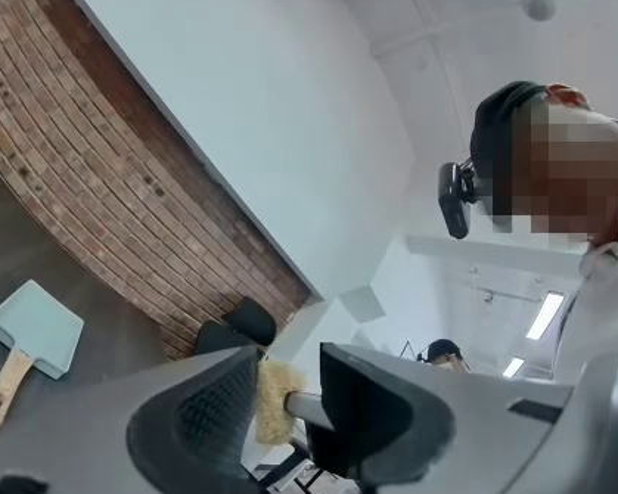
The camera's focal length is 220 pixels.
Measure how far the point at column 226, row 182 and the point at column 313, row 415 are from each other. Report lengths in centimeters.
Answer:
87.2
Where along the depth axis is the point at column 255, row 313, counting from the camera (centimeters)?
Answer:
110.9
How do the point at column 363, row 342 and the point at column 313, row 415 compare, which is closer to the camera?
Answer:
point at column 313, row 415
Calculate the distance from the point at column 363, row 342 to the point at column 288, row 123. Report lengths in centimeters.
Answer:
156.9
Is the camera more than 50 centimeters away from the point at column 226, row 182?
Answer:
yes
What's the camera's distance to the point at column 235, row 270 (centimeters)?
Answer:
108.5
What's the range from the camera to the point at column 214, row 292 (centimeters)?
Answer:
102.2
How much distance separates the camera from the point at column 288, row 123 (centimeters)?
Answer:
100.0
